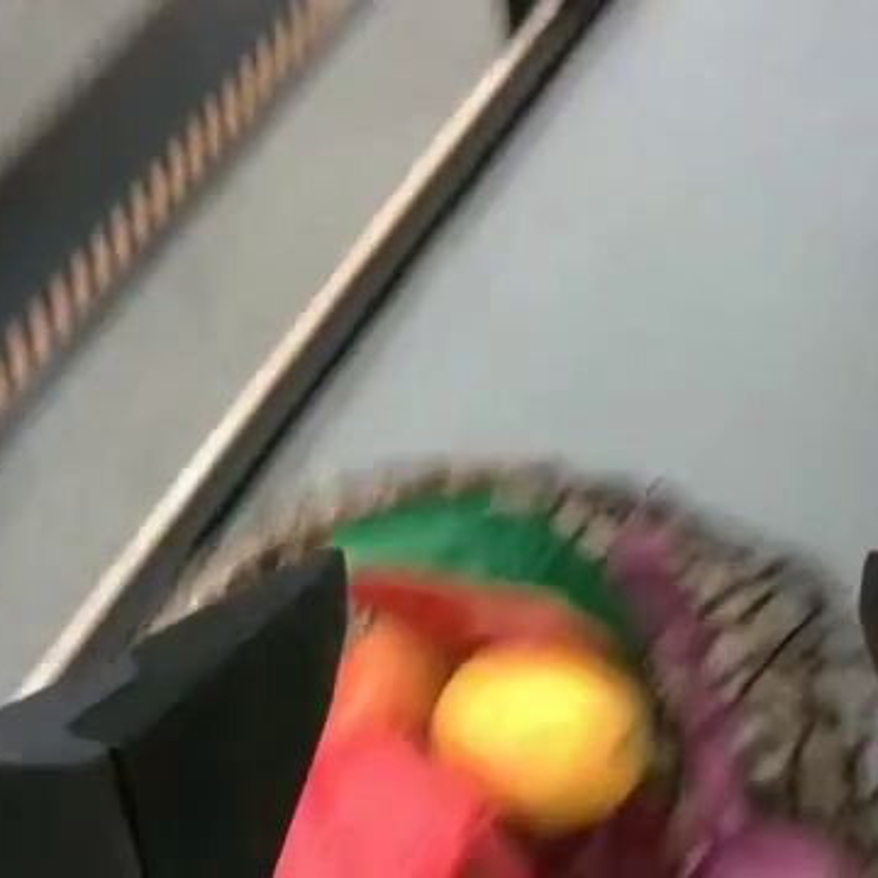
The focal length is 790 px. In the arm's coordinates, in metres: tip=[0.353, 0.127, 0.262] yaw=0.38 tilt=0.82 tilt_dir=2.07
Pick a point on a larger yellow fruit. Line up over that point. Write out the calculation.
Larger yellow fruit: pixel (542, 732)
Going straight down, the gripper lands at: (635, 722)
Error right in the image ≈ -0.027 m
Error up in the image ≈ -0.003 m
Image right, in the arm's axes = (cos(yaw), sin(yaw)) = (cos(0.38), sin(0.38)) = (0.929, 0.371)
Image up, in the arm's axes = (-sin(yaw), cos(yaw)) = (-0.371, 0.929)
Move = error right * image right + error up * image up = -0.027 * (0.929, 0.371) + (-0.003) * (-0.371, 0.929) = (-0.024, -0.013) m
Target = tip + move = (0.353, 0.127) + (-0.024, -0.013) = (0.329, 0.114) m
Distance to move = sqrt((-0.024)^2 + (-0.013)^2) = 0.027 m
Lined up before moving (within 0.02 m)? 0.027 >= 0.02, so no
